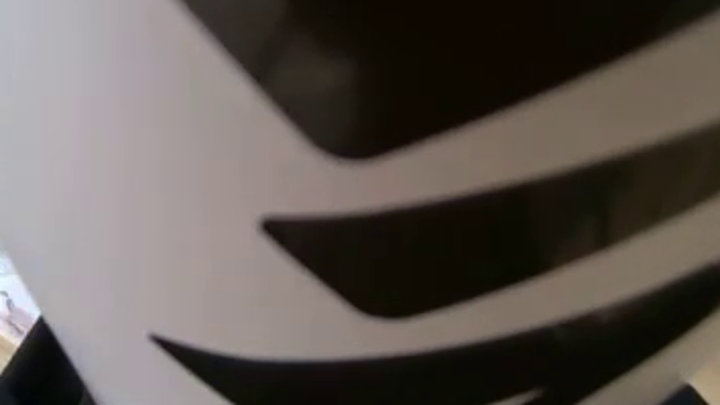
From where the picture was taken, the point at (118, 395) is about 6.3 cm away.
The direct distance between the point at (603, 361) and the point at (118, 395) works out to 4.4 cm.
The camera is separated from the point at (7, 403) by 7.5 cm.
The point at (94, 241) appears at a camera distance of 4.7 cm.
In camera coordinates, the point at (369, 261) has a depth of 4.6 cm.
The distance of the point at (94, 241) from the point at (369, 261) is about 2.0 cm.
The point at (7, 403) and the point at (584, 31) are 7.4 cm apart.
